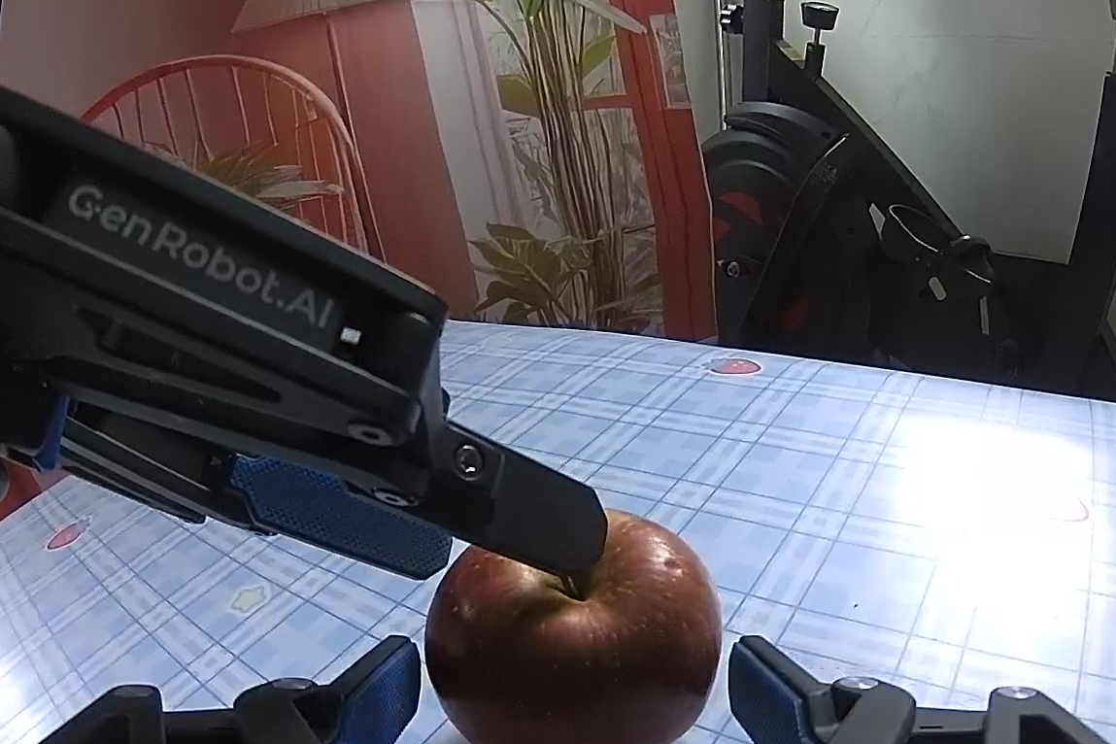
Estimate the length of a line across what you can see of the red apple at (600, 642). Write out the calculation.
Real size ≈ 5.6 cm
Opposite edges: (434, 685), (720, 611)
Size in the image = √((720 − 434)² + (685 − 611)²) = 295 px
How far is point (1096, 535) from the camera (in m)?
0.191
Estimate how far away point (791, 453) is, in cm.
27.5
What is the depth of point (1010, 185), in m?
0.933
